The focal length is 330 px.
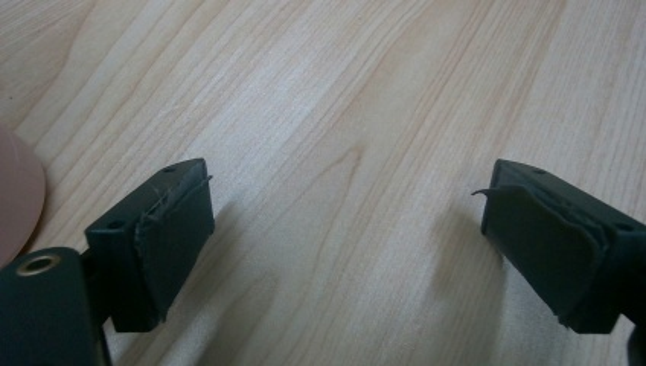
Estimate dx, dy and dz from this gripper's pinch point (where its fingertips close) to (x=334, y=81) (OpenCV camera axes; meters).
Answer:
(-0.006, -0.040, 0.011)

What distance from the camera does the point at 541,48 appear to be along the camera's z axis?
0.130m

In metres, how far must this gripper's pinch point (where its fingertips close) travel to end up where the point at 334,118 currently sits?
0.026

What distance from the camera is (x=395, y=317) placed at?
0.090 metres

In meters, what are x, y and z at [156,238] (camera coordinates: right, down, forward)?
(-0.033, 0.011, 0.065)

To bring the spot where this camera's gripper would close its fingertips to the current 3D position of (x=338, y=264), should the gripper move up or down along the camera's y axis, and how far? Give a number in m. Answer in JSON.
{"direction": "down", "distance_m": 0.021}

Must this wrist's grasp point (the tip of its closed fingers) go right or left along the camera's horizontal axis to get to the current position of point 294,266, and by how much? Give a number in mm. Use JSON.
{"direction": "left", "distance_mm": 18}

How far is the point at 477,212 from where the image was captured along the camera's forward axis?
0.102 metres

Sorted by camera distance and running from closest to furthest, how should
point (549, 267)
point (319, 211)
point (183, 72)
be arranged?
point (549, 267)
point (319, 211)
point (183, 72)

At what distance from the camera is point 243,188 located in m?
0.105

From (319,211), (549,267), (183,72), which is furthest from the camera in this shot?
(183,72)

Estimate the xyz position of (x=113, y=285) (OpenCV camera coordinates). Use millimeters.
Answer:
(-39, 19, 61)

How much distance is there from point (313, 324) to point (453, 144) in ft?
0.239

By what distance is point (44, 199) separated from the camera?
102 mm

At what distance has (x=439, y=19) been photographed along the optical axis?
13.6cm

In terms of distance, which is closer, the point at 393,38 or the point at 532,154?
the point at 532,154

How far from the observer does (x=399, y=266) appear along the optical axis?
0.312 feet

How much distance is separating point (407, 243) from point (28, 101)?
141 millimetres

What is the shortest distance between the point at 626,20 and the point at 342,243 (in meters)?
0.153

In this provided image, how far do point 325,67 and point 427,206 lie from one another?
0.064 meters

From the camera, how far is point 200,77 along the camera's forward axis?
123mm

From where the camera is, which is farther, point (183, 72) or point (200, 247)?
point (183, 72)

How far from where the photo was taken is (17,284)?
5.4 centimetres

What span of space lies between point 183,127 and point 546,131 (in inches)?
4.95

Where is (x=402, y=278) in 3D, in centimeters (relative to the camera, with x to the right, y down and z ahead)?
(2.3, 2.7, 9.4)

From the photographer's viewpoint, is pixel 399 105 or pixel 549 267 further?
pixel 399 105

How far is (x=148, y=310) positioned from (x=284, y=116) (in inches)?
2.91
